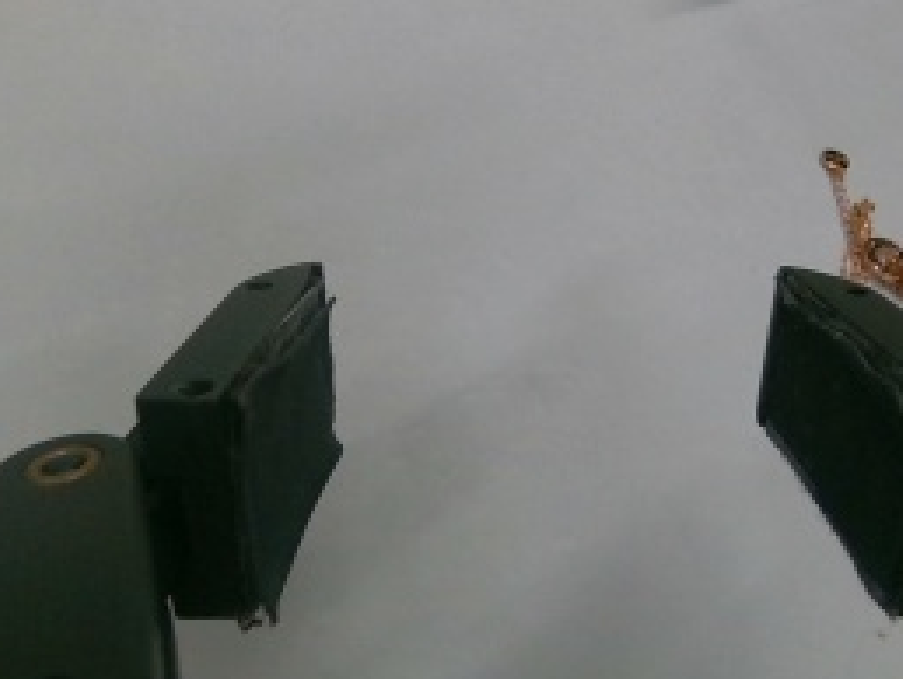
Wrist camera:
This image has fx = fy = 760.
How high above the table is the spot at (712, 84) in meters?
Its height is 0.000 m.
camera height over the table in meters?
It's 0.128 m up.
